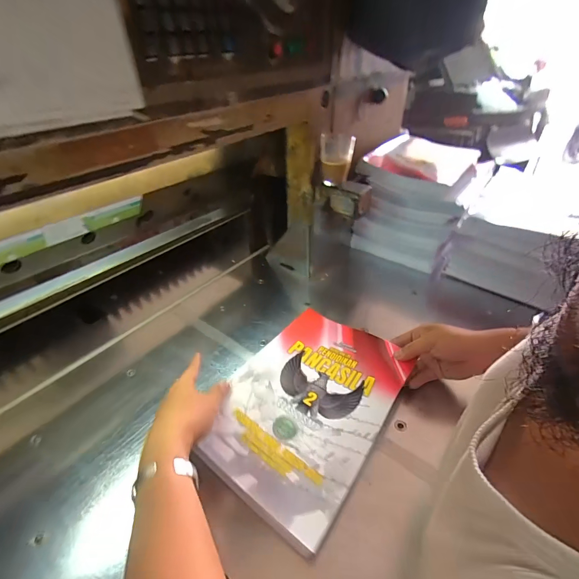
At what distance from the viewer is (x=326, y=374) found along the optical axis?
51.3 cm

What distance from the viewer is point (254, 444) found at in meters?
0.424

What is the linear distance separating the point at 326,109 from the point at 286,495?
2.128ft

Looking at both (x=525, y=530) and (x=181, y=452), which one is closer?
(x=525, y=530)

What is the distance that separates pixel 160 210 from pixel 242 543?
0.529 metres

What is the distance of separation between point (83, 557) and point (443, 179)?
1090mm

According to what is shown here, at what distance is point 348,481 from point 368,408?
0.099 meters

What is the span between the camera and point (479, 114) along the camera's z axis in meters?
1.576

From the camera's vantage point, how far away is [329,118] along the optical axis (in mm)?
656

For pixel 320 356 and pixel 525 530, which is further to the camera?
pixel 320 356

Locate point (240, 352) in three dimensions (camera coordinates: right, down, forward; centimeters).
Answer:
(-8.9, 11.5, 59.3)

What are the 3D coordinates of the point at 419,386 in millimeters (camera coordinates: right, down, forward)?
(202, 151, 507)

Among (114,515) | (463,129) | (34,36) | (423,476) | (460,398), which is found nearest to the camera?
(34,36)

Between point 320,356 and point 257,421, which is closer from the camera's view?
point 257,421

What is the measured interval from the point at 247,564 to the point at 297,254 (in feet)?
1.790

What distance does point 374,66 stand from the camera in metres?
0.670

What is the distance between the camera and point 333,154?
67.9 centimetres

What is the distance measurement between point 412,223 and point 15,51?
673 mm

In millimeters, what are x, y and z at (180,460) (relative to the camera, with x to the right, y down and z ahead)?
(-110, 173, 328)

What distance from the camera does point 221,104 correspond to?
0.404 metres

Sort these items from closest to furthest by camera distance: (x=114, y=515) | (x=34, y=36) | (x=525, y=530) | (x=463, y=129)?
(x=525, y=530) < (x=34, y=36) < (x=114, y=515) < (x=463, y=129)

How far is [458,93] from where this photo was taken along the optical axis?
1643 millimetres

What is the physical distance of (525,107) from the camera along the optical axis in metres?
1.533
